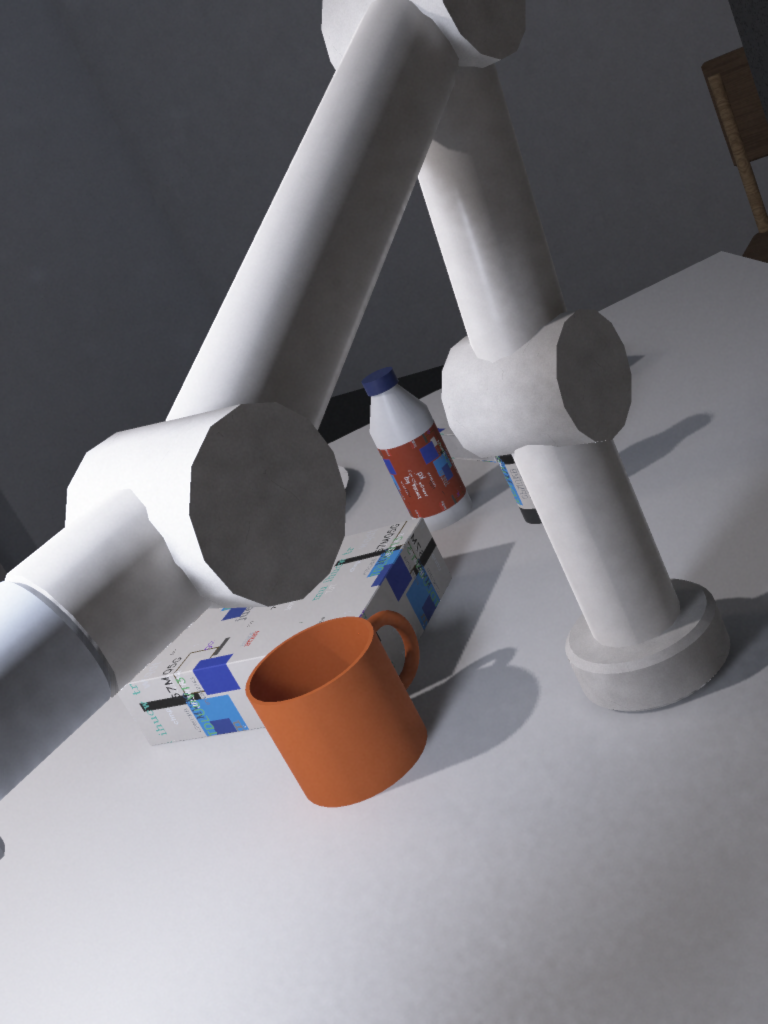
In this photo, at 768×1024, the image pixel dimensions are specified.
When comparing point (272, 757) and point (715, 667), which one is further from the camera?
point (272, 757)

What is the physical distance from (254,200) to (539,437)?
4157 mm

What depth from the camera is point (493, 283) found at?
1.899 feet

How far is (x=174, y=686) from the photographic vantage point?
845 mm

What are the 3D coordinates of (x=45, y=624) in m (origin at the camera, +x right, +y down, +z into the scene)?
(-0.106, 0.035, 0.352)

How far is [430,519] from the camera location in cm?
101.3

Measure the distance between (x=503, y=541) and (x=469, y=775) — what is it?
0.300 m

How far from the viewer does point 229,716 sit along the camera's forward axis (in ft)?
2.758

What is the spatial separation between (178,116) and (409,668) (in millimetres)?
4159

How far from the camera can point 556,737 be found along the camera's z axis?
0.665 meters

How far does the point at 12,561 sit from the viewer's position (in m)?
3.896

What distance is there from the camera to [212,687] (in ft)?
2.726

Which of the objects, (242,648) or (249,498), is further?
(242,648)

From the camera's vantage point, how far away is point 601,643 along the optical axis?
663 millimetres

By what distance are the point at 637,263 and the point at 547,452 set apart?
3.545 m

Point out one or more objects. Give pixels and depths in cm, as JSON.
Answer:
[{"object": "mug", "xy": [344, 716], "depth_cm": 67.5}]

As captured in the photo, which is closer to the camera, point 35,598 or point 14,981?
point 35,598

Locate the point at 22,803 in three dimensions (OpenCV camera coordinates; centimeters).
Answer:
(-29.0, 23.4, 90.2)
